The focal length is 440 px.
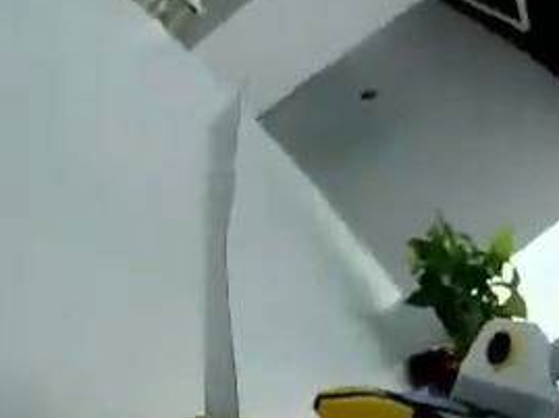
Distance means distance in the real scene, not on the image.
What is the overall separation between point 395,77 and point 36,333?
3.313 meters

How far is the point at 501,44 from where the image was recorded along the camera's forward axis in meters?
2.875

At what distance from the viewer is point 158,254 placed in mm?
328

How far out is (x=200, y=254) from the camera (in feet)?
1.281

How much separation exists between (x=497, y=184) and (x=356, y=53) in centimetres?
161.4

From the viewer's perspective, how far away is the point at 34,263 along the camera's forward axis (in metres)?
0.207

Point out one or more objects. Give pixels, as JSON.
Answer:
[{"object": "thin flat sachet", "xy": [221, 281]}]

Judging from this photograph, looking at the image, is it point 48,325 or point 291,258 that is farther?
point 291,258

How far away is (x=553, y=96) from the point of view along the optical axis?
2.502m

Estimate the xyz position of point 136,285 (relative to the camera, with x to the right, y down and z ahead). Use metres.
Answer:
(-0.095, 0.051, 0.279)

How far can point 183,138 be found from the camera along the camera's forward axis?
1.796 feet

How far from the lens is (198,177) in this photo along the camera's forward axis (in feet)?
1.671

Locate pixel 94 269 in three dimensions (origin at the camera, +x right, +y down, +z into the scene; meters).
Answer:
(-0.112, 0.037, 0.250)

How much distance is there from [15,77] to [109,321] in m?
0.209

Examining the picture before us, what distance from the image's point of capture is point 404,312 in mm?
918

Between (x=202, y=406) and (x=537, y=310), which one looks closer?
(x=202, y=406)

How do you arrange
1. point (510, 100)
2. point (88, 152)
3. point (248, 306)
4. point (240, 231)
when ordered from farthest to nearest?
point (510, 100) → point (240, 231) → point (248, 306) → point (88, 152)

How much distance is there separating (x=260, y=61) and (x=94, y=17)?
2298 mm
